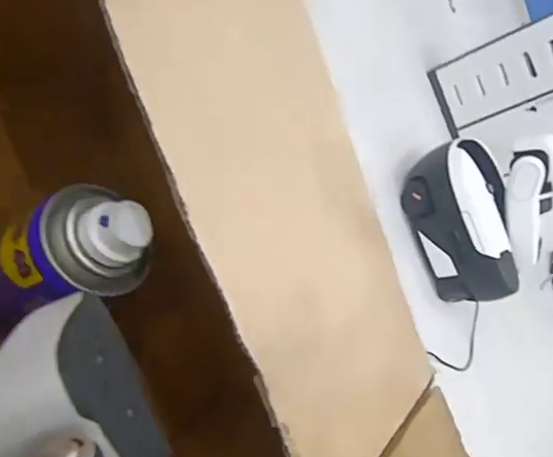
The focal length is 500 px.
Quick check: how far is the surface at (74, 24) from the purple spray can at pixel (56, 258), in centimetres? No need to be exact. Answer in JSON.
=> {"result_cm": 13}
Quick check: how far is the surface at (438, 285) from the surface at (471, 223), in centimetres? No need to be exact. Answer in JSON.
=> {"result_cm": 33}
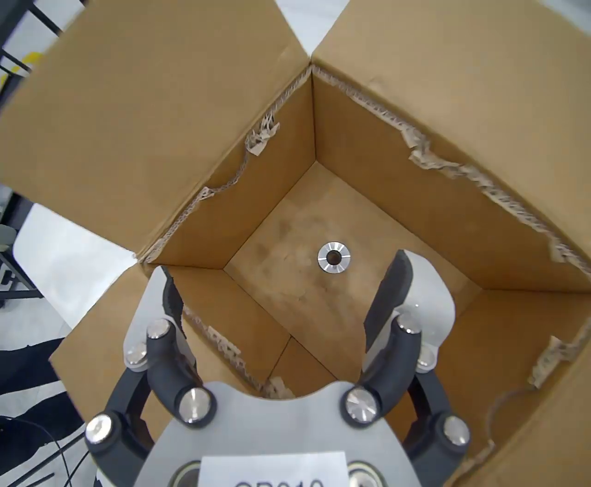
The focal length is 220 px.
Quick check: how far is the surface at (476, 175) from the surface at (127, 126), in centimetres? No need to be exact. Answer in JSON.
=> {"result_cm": 25}
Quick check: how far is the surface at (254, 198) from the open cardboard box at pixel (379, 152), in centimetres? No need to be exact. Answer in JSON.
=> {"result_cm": 15}
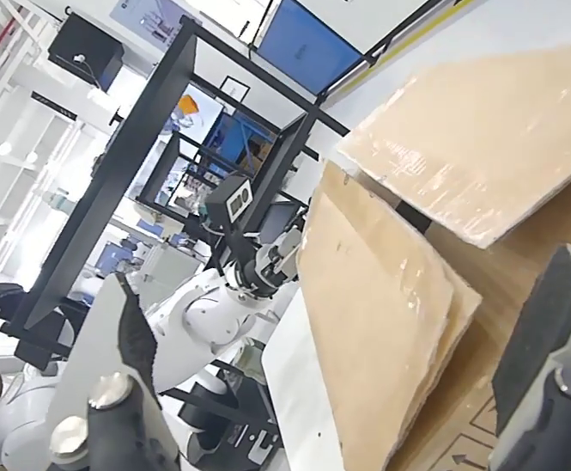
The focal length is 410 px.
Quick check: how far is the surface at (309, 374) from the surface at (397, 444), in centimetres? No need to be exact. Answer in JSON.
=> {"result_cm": 50}
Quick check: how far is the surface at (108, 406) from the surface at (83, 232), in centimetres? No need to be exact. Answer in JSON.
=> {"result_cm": 98}
